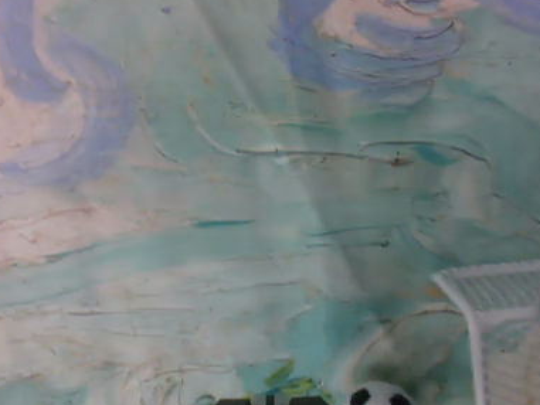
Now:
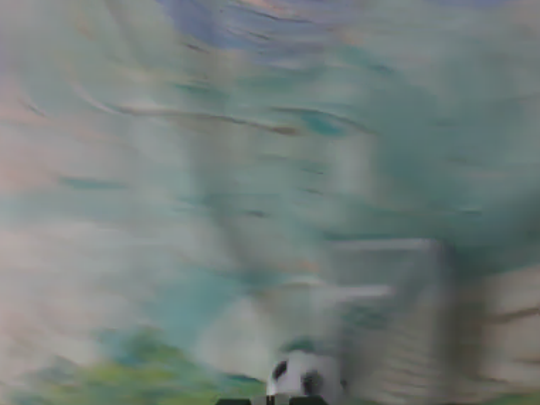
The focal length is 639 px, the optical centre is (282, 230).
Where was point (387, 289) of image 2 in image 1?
[515, 311]
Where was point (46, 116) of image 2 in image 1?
[181, 165]
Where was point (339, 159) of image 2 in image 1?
[456, 186]
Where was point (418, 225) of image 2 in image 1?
[538, 245]
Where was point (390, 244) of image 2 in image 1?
[511, 265]
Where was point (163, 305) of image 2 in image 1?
[293, 336]
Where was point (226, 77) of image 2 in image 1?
[345, 117]
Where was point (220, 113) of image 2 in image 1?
[341, 151]
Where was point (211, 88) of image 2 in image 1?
[332, 128]
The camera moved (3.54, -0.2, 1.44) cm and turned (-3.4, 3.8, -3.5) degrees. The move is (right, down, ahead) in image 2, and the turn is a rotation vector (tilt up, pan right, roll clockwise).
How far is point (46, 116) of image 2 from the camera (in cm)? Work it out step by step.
Same point in image 1: (181, 165)
Lens distortion: small
With the camera's turn undone = (181, 165) rotated by (3.4, -3.8, 3.5) degrees = (141, 118)
Parallax in x = 141 - 46 = 95 px
Pixels from centre = 141 - 282 = -141 px
Depth = (focal length * move right - pixels from centre * move ahead) / parallax = (639 * 3.54 - (-141) * 1.44) / 95 = (2262.06 - (-203.04)) / 95 = 2465.1 / 95 = 25.9 cm
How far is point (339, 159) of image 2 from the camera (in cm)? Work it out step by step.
Same point in image 1: (456, 186)
Lens distortion: small
With the camera's turn undone = (456, 186) rotated by (3.4, -3.8, 3.5) degrees = (416, 158)
Parallax in x = 416 - 339 = 77 px
Pixels from centre = 416 - 282 = 134 px
Depth = (focal length * move right - pixels from centre * move ahead) / parallax = (639 * 3.54 - 134 * 1.44) / 77 = (2262.06 - 192.96) / 77 = 2069.1 / 77 = 26.9 cm
